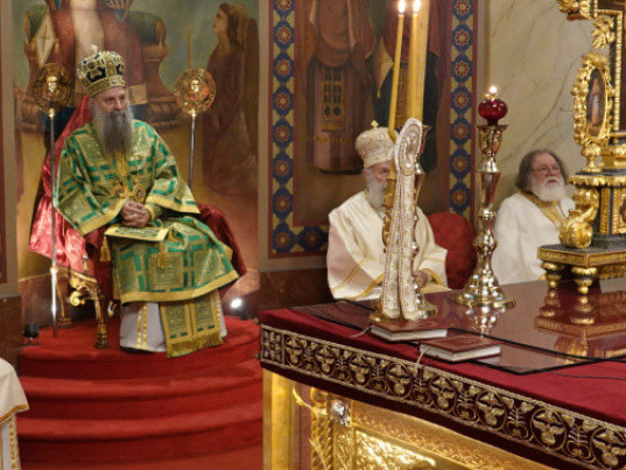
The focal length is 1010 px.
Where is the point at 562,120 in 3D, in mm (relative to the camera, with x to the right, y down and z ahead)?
(2068, -965, 8838)

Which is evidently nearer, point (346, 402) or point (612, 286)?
point (346, 402)

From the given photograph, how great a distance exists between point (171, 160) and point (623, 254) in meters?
4.06

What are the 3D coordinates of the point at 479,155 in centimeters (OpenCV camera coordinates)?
(139, -67, 881)

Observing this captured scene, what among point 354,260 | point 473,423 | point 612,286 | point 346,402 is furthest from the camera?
point 354,260

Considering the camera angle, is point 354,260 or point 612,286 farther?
point 354,260

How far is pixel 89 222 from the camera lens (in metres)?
6.53

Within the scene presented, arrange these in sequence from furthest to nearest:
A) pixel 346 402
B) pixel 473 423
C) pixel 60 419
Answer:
pixel 60 419, pixel 346 402, pixel 473 423

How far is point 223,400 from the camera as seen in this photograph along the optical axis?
6.40 metres

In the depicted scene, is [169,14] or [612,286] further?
[169,14]

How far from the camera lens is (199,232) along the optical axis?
22.3 ft

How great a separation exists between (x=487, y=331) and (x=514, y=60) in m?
6.09

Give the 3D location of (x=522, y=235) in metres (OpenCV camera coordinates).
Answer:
(1.61, 0.00, 8.17)

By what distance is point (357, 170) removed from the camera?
331 inches

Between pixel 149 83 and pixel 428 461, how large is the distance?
567 cm

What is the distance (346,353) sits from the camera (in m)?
2.94

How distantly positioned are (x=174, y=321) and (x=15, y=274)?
116 cm

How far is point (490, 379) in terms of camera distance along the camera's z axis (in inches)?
99.9

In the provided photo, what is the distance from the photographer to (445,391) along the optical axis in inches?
104

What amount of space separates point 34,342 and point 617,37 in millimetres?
4551

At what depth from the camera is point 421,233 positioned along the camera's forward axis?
779cm

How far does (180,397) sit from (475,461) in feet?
12.2

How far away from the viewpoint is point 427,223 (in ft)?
26.3
